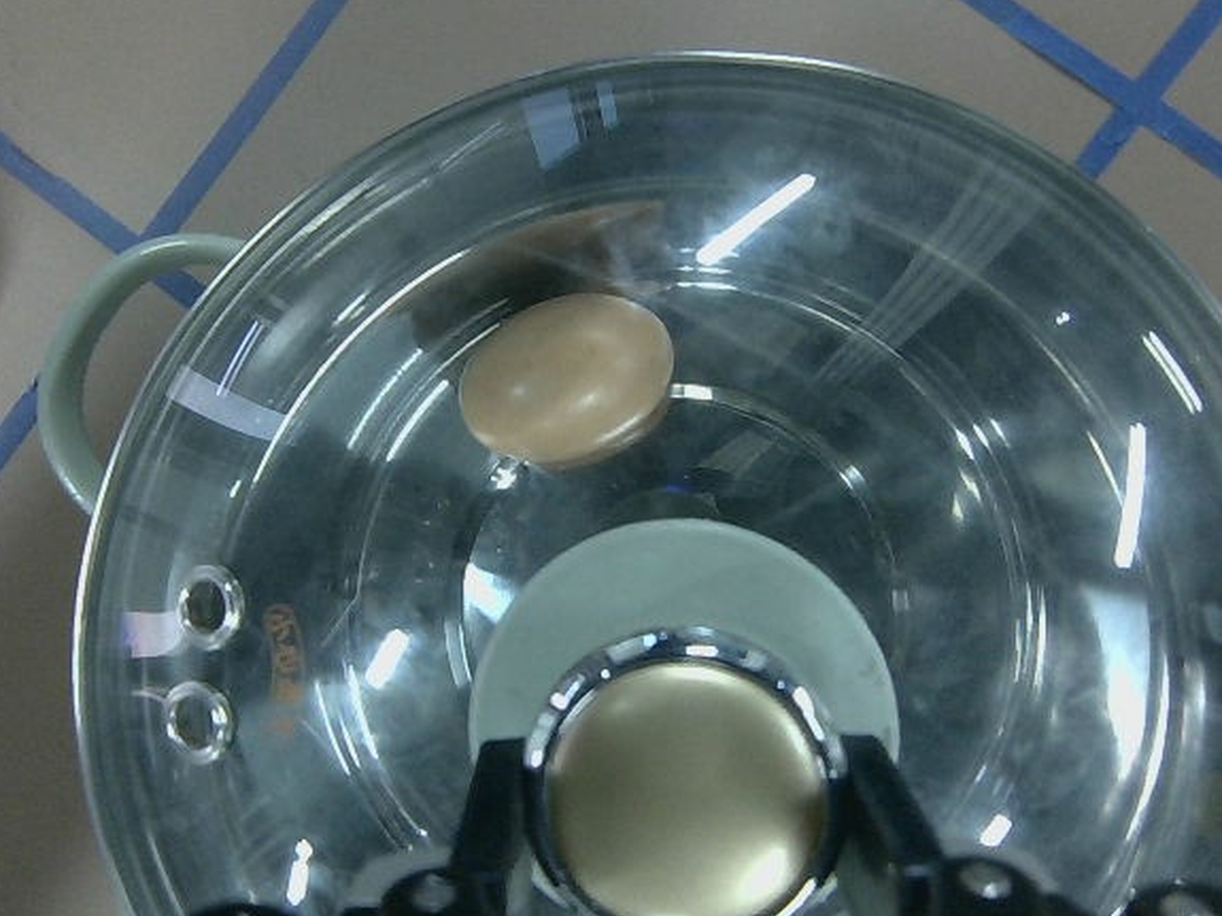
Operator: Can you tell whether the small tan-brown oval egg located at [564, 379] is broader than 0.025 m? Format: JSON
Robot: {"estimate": true}
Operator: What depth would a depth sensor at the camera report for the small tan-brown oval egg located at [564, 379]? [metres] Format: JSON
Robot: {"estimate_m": 0.254}
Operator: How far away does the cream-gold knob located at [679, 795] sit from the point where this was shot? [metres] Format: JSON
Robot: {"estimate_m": 0.130}
